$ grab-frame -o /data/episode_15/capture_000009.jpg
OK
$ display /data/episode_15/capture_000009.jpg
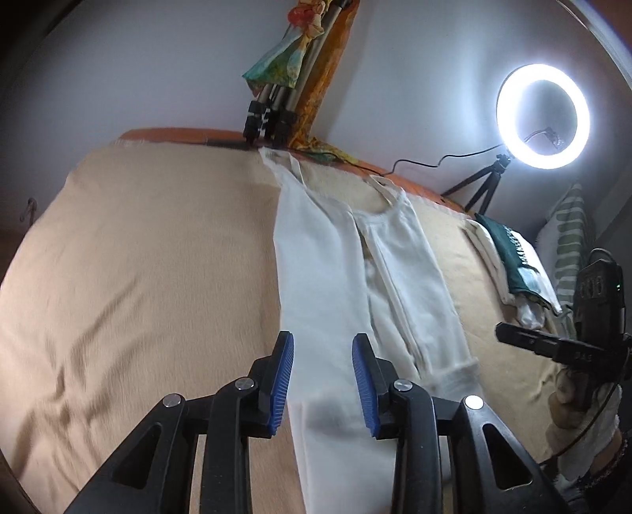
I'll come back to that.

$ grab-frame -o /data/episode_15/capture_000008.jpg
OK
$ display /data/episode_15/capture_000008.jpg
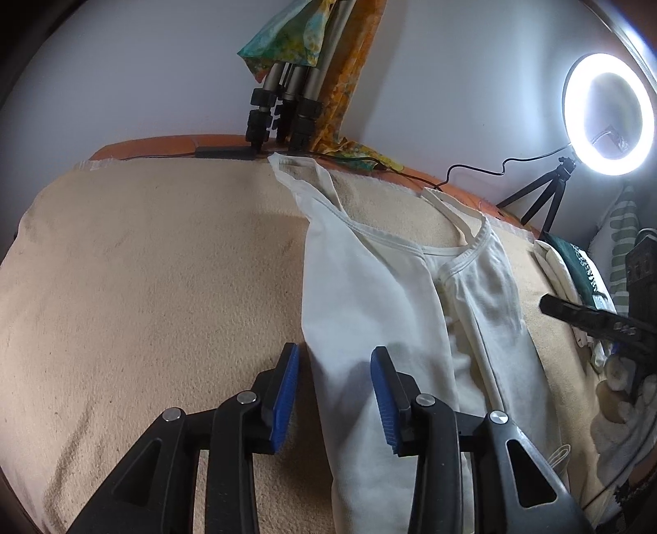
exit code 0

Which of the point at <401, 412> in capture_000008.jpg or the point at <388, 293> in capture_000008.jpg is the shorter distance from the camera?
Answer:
point at <401, 412> in capture_000008.jpg
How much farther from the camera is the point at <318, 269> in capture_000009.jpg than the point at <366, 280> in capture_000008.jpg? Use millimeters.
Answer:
78
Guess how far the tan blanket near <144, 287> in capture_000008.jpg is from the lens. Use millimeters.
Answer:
122
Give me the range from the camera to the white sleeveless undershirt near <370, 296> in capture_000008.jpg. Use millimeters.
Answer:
147
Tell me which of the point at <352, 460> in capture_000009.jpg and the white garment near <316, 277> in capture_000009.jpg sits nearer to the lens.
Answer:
point at <352, 460> in capture_000009.jpg
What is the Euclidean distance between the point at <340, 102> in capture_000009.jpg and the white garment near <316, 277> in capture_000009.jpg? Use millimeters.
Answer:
348
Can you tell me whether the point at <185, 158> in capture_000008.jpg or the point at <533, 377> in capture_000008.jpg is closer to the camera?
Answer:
point at <533, 377> in capture_000008.jpg
